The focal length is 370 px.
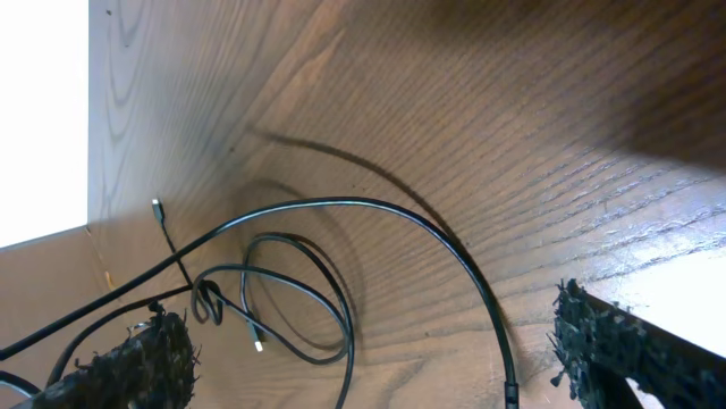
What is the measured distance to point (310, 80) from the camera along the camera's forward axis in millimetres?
224

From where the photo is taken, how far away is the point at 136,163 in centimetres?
50.2

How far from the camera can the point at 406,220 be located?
0.671ft

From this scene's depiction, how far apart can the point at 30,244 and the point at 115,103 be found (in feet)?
1.996

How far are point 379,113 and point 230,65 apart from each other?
14.8 cm

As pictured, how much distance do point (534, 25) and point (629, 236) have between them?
85 mm

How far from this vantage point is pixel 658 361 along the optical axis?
0.065m

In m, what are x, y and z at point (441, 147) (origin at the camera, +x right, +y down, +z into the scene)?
(0.039, -0.027, 0.176)

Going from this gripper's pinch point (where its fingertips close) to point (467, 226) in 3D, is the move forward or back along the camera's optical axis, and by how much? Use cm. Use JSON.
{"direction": "forward", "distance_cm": 8.4}

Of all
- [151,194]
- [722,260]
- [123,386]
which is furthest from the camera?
[151,194]

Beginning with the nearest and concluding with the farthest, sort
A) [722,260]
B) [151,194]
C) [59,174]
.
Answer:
[722,260], [151,194], [59,174]

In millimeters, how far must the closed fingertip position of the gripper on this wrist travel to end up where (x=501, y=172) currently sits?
102

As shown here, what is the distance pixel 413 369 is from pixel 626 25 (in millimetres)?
209

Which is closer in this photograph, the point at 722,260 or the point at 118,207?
the point at 722,260

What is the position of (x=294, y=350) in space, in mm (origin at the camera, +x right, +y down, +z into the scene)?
(-60, 136, 338)

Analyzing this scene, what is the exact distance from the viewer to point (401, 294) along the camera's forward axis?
0.224m

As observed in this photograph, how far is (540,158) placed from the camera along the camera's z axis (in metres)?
0.147

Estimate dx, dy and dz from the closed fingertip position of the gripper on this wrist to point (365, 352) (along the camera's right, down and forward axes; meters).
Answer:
(0.005, 0.074, 0.172)

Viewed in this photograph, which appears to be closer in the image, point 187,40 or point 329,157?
point 329,157

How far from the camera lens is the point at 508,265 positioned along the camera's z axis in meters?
0.170

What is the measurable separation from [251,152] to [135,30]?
21.9 cm

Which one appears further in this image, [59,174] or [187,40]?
[59,174]

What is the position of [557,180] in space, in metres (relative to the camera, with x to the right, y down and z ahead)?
(0.078, -0.009, 0.145)

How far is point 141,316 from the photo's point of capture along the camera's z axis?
2.522 feet

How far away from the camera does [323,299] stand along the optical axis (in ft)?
0.909

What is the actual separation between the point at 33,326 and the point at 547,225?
1.045 meters

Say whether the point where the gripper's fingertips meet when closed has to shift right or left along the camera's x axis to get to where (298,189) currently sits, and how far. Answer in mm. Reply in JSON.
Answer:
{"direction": "left", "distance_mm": 43}
